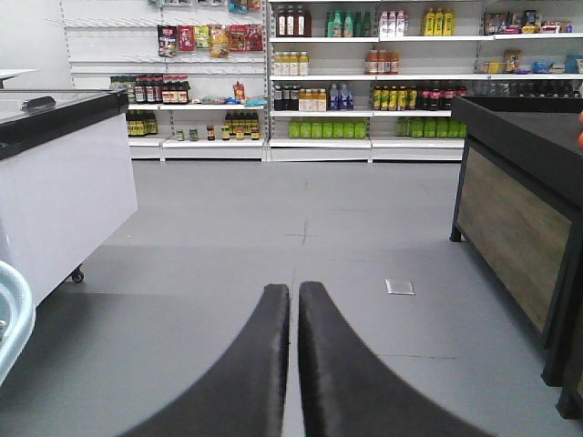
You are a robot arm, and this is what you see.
Quick one: the spot at pixel 324,141 or the spot at pixel 342,387, which is farther out from the camera?
(A) the spot at pixel 324,141
(B) the spot at pixel 342,387
Answer:
(A) the spot at pixel 324,141
When you look at this photo, can you tell me which of the two, the spot at pixel 234,228 or the spot at pixel 434,410, is positioned farther away from the camera that took it?
(A) the spot at pixel 234,228
(B) the spot at pixel 434,410
Answer:
(A) the spot at pixel 234,228
Would you say the spot at pixel 328,63 is behind the spot at pixel 55,304, depth-wise, from the camera's view?
(A) No
(B) Yes
Answer:
(B) Yes
depth from camera for the spot at pixel 147,296
(A) 0.58 m
(B) 1.05 m
(C) 1.90 m
Answer:
(C) 1.90 m
Kindly provide the distance between the spot at pixel 434,410 and the spot at pixel 328,63.
(A) 6.14 m
(B) 9.09 m
(C) 4.14 m
(D) 13.48 m
Answer:
(C) 4.14 m
